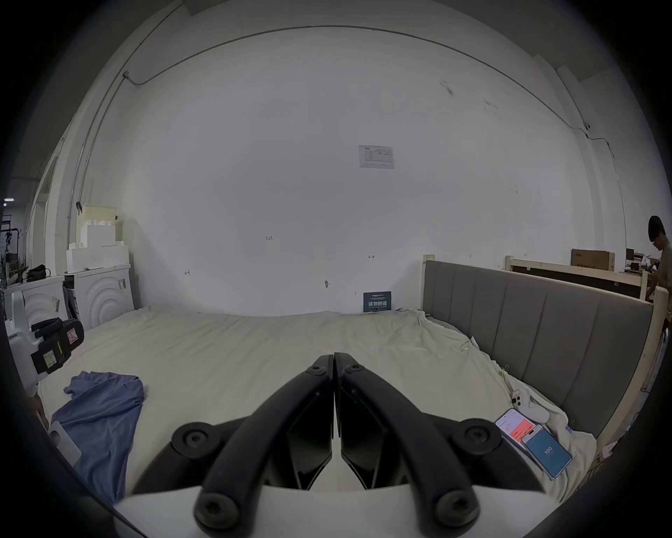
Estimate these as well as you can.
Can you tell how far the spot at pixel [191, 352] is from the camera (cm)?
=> Approximately 59.6 cm.
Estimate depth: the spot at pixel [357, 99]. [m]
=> Approximately 1.051 m.
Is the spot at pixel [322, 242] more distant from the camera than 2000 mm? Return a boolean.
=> False
